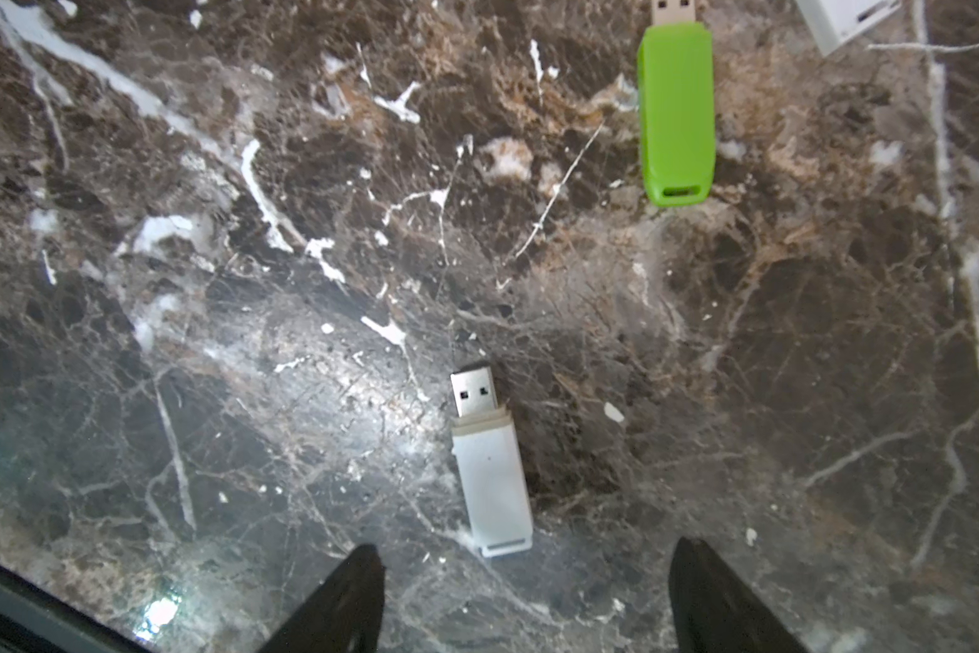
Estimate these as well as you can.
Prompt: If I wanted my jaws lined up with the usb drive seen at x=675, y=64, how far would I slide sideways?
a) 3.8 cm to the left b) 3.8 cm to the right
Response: b)

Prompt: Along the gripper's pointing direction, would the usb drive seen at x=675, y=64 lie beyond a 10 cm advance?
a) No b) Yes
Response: a)

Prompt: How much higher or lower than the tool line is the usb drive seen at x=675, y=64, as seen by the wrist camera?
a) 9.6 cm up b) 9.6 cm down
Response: a)

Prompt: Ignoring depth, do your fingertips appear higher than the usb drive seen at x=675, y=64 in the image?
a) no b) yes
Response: a)

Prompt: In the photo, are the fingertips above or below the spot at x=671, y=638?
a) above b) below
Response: a)

